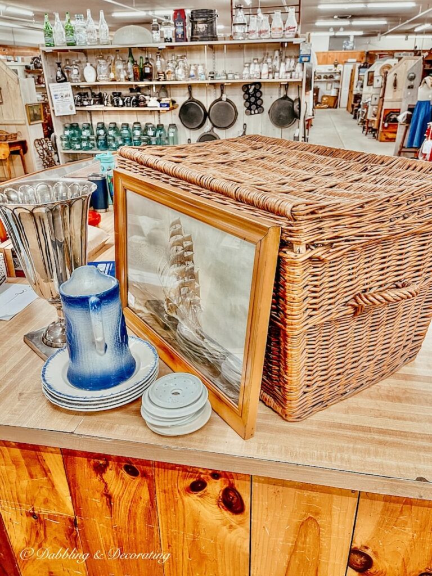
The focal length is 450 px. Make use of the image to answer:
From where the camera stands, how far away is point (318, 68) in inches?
736

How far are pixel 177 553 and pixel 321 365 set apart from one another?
49 centimetres

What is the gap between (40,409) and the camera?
33.4 inches

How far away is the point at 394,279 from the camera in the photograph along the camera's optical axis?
0.80 metres

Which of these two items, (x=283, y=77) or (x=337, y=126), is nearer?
(x=283, y=77)

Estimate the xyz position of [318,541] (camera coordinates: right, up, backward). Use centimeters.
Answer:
(18, -45, -81)

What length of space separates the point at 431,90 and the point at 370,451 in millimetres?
7216

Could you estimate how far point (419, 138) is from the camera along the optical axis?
22.2 ft

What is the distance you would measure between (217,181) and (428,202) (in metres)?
0.35

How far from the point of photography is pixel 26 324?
1143 mm

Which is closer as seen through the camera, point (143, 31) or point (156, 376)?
point (156, 376)

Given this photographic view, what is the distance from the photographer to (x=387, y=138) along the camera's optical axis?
1031 cm

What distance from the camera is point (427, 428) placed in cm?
79

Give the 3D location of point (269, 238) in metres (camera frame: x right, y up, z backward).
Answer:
(0.07, 0.07, -0.64)

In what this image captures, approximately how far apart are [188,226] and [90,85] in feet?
16.4

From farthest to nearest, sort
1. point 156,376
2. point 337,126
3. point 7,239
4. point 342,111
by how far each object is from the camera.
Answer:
point 342,111 > point 337,126 > point 7,239 > point 156,376

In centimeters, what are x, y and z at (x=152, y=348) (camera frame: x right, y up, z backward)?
(-13, -13, -94)

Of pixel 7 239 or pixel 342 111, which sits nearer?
pixel 7 239

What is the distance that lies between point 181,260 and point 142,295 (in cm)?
21

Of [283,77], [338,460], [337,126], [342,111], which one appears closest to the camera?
[338,460]

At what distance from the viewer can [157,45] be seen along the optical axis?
456 centimetres

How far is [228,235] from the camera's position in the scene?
74cm

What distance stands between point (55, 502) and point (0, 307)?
1.83 feet
